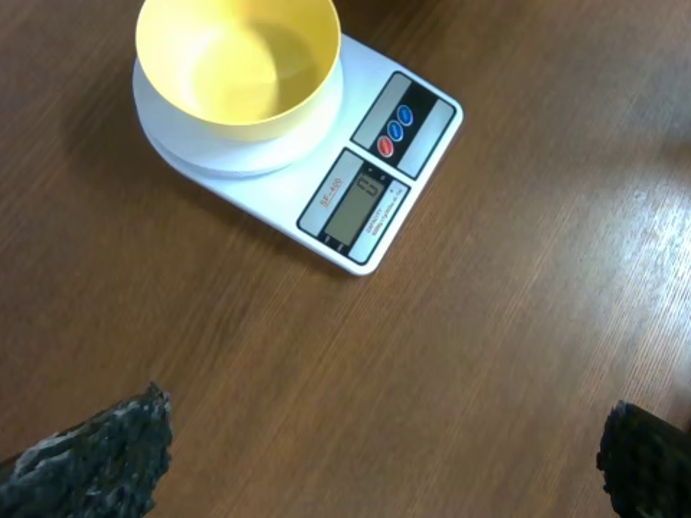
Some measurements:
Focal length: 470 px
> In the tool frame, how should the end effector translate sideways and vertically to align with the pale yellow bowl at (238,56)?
4.2 inches to the left, 2.3 inches up
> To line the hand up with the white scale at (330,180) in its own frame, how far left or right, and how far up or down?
1.7 inches to the left, 0.9 inches down
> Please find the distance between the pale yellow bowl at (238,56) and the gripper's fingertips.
approximately 11.8 inches
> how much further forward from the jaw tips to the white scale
approximately 9.7 inches
